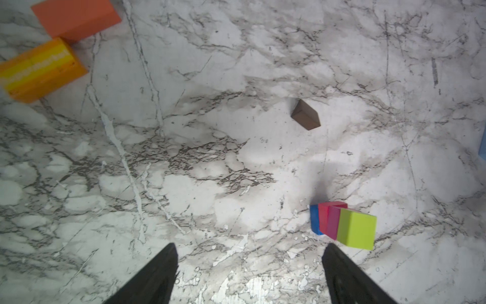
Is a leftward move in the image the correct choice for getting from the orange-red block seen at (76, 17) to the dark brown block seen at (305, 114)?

no

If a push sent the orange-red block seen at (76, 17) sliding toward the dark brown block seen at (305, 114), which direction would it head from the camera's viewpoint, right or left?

right

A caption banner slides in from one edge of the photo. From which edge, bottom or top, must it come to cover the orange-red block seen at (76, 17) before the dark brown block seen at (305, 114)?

top

